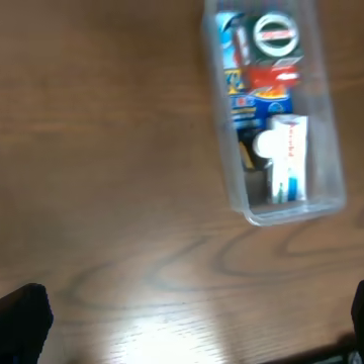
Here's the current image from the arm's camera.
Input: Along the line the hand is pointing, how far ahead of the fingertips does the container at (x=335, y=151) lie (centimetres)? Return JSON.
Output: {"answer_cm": 31.9}
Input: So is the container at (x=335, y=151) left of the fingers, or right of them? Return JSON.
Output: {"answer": "right"}
